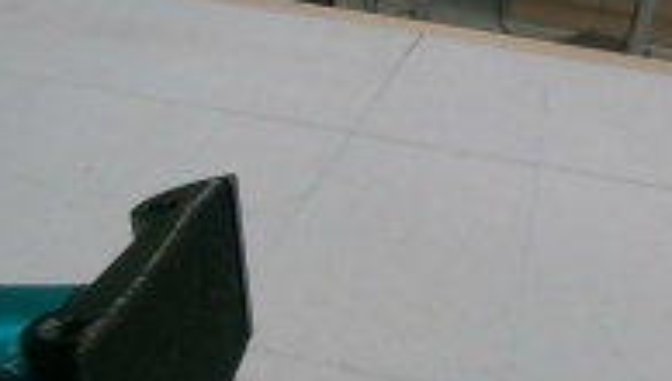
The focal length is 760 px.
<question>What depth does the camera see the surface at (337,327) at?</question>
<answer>It's about 7.7 inches away.</answer>
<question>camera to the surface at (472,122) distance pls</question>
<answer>Roughly 12.0 inches from the viewpoint.</answer>
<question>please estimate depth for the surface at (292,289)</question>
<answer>It's roughly 8.2 inches from the lens.</answer>
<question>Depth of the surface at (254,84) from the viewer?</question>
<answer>I'd estimate 13.0 inches.</answer>
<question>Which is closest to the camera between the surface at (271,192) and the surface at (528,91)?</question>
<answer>The surface at (271,192) is nearer the lens.</answer>
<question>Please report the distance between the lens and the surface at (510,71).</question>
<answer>That's 14.2 inches.</answer>
